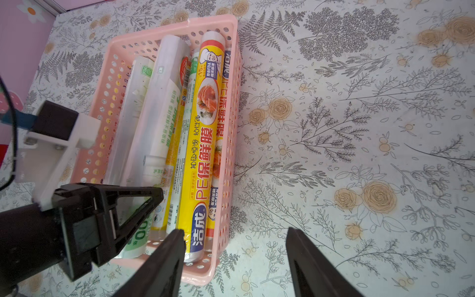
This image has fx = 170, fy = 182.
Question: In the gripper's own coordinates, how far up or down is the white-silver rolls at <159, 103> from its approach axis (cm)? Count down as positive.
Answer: -3.0

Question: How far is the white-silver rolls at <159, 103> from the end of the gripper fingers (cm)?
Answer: 22.3

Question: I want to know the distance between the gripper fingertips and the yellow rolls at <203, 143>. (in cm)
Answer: 15.6

